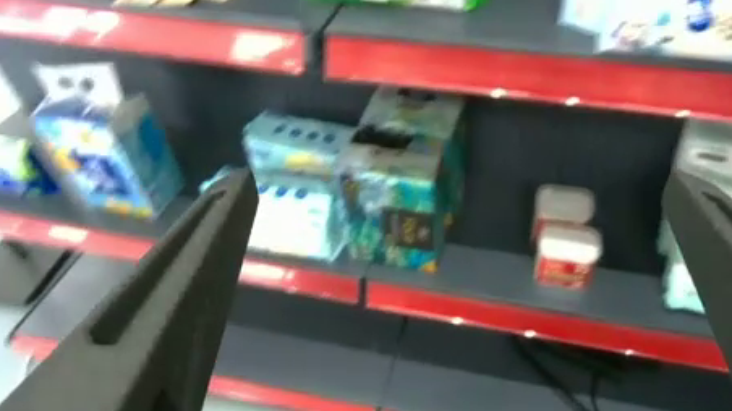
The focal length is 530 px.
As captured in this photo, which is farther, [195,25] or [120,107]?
[120,107]

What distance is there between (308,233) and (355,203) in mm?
97

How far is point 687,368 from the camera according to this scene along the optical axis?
38.69 inches

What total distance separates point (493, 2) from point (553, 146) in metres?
0.362

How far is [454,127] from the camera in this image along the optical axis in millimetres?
725

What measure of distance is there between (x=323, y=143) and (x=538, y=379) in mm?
612

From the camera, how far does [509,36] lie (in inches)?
19.16

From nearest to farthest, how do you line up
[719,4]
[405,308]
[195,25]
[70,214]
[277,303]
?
[719,4] < [195,25] < [405,308] < [70,214] < [277,303]

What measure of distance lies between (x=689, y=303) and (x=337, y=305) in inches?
26.89

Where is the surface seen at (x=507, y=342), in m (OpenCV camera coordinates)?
(0.291, 0.279, 1.054)

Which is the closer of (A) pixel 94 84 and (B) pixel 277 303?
(A) pixel 94 84

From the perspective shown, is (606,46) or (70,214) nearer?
(606,46)

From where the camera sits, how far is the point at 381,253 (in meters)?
0.775

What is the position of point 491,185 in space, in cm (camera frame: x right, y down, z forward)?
(21.6, -3.4, 88.6)

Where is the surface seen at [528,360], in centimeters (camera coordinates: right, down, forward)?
(32.7, 30.9, 102.6)

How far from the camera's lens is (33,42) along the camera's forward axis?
0.967 meters

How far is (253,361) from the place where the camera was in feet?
3.505

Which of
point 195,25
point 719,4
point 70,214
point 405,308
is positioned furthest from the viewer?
point 70,214

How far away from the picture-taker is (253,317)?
1.137 metres

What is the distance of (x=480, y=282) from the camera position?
76.0cm

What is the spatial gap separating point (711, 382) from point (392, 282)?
0.705 m

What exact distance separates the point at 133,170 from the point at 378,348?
0.556 metres

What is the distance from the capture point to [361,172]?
26.69 inches
